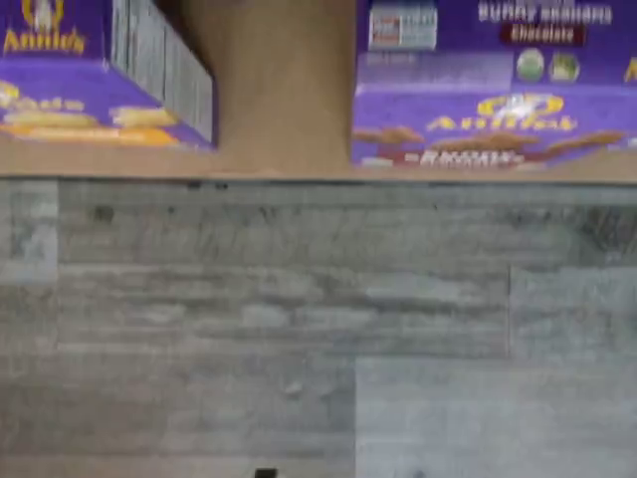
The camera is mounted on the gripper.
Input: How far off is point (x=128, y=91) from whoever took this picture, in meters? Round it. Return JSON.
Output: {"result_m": 0.26}
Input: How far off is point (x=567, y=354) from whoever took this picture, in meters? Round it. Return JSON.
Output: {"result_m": 0.49}
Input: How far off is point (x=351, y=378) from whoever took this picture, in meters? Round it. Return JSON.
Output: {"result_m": 0.50}
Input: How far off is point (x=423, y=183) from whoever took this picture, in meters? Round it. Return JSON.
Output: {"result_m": 0.49}
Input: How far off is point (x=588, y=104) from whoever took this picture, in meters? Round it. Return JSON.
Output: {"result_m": 0.24}
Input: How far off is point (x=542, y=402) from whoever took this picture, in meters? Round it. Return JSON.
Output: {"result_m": 0.49}
